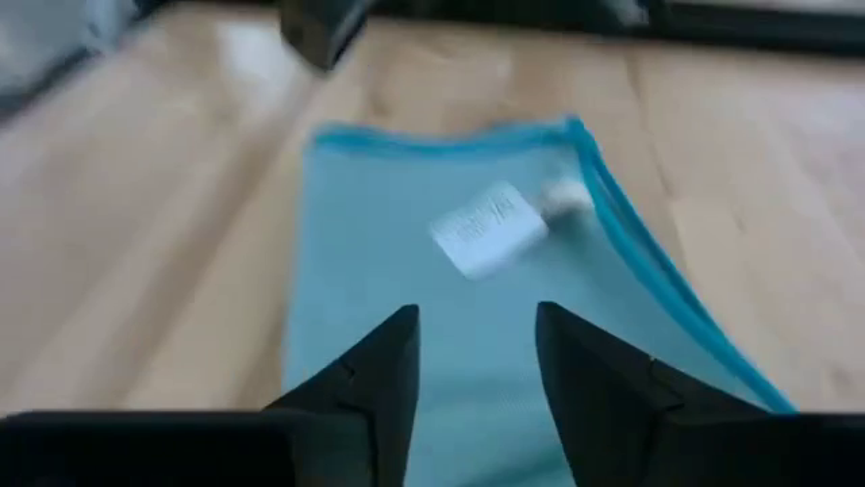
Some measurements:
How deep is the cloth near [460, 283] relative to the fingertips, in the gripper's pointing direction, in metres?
About 0.093 m, forward only.
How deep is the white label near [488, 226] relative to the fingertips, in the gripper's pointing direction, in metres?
About 0.126 m, forward only.
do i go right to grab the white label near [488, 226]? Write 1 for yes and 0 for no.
1
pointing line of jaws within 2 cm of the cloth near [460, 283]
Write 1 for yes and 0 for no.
0
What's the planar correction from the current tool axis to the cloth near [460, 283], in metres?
Move 0.001 m right and 0.034 m down.
